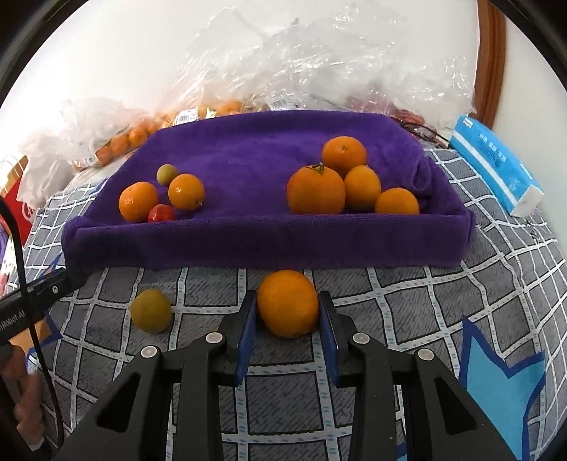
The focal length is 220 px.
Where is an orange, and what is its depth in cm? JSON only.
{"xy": [286, 301], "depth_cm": 10.2}
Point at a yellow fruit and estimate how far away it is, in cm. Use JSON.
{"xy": [150, 309], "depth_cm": 10.2}
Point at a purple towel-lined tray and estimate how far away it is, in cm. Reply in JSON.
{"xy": [245, 159], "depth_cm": 22.7}
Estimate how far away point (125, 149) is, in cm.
30.2
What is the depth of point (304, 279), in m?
0.11
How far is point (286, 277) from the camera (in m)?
0.11
